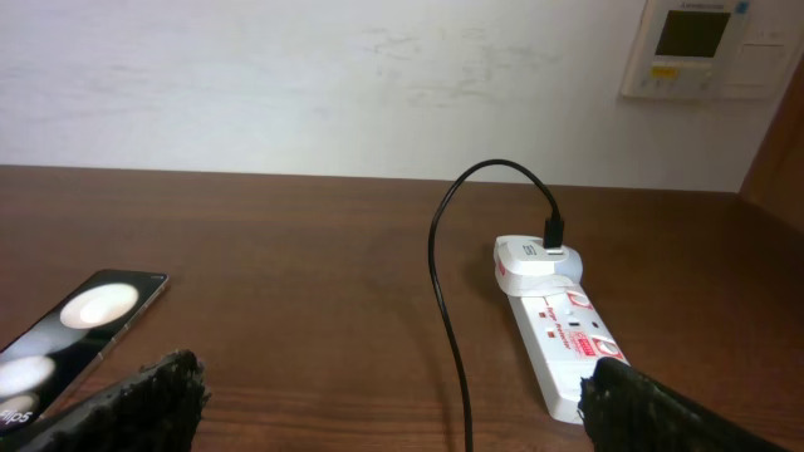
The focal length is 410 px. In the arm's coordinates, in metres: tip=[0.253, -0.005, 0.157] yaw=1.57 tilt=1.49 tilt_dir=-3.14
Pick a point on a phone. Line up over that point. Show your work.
Phone: pixel (52, 357)
Spot straight below the gripper: below the picture
Gap right in the picture: about -0.251 m
Gap up in the picture: about 0.144 m
Picture right, in the arm's axes = (cos(yaw), sin(yaw)) = (cos(1.57), sin(1.57)) = (0.001, 1.000)
Picture up, in the arm's axes = (-sin(yaw), cos(yaw)) = (-1.000, 0.001)
Move = gap right * picture right + gap up * picture up = -0.251 * (0.001, 1.000) + 0.144 * (-1.000, 0.001) = (-0.144, -0.251) m
Target = tip + move = (0.253, -0.005) + (-0.144, -0.251) = (0.109, -0.256) m
Distance to move = sqrt((-0.144)^2 + (-0.251)^2) = 0.289 m
Lined up already (within 0.02 m)? 0.289 >= 0.02, so no
